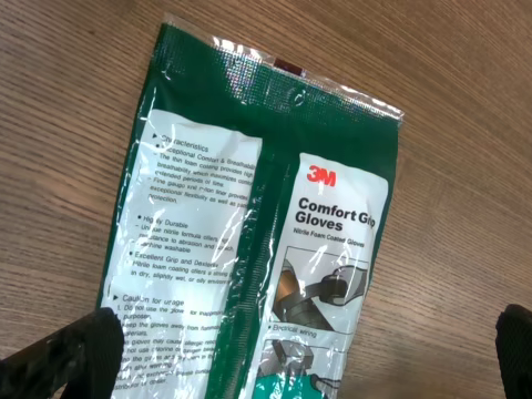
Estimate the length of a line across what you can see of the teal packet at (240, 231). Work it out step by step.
Actual size ≈ 13.0 cm
Endpoints: (118, 201), (371, 264)
Apparent size = √((371 − 118)² + (264 − 201)²) = 261 px
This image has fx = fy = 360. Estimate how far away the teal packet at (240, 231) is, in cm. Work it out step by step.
Distance = focal length × actual size ÷ apparent size = 360 × 13.0 ÷ 261 = 17.9 cm
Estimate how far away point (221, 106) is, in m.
0.17
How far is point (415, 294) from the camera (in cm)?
23.3
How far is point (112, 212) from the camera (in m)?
0.16
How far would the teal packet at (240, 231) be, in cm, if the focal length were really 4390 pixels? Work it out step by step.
Distance = focal length × actual size ÷ apparent size = 4390 × 13.0 ÷ 261 = 218.7 cm
